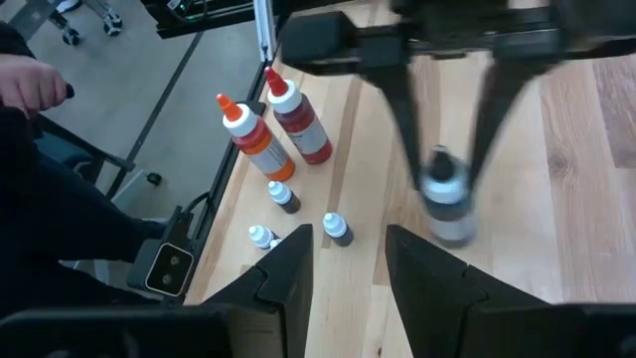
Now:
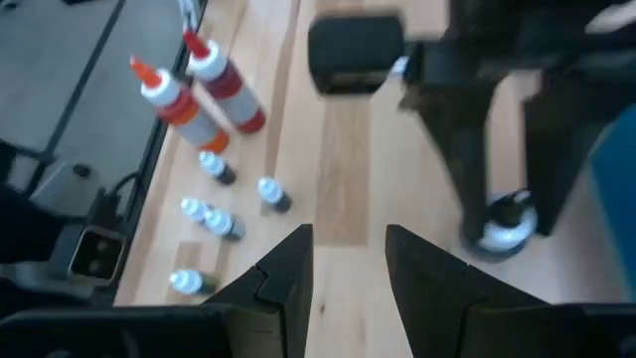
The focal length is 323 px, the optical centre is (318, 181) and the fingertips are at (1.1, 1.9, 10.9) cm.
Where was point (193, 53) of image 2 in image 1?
[270, 88]
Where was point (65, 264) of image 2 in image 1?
[143, 275]
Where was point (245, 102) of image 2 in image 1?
[315, 136]
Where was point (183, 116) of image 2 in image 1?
[257, 146]
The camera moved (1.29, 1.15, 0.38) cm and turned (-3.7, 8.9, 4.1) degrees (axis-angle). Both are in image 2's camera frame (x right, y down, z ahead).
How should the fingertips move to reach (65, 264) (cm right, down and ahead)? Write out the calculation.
Match in image 1: (143, 275)
Lens distortion: small, but the point shifts too little to triangulate reliably
Depth by eye: about 26.0 cm
Right of the camera: about -20.7 cm
Down from the camera: about 6.7 cm
From the fingertips = (right, down, depth) - fingertips = (-20.7, 6.7, 26.0) - (1.1, 1.9, 10.9) = (-21.8, 4.8, 15.1) cm
Would closing now pinch that exact spot? no
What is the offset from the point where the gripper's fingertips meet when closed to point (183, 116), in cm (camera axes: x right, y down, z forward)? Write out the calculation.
Match in image 1: (257, 146)
Lens distortion: small
Without the rotation = (257, 146) rotated by (3.7, -8.9, -4.1) degrees = (199, 129)
Shift in x = 199 - 183 = 16 px
Pixels from centre = 199 - 318 = -119 px
Depth = (focal length * move right - pixels from centre * move ahead) / shift = (323 * 1.29 - (-119) * 0.38) / 16 = (416.67 - (-45.22)) / 16 = 461.89 / 16 = 28.9 cm
Right of the camera = (x - centre x) * depth / focal length = (183 - 318) * 28.9 / 323 = -12.1 cm
Down from the camera = (y - centre y) * depth / focal length = (116 - 181) * 28.9 / 323 = -5.8 cm
From the fingertips = (right, down, depth) - fingertips = (-12.1, -5.8, 28.9) - (1.1, 1.9, 10.9) = (-13.2, -7.7, 18.0) cm
Would closing now pinch that exact spot? no
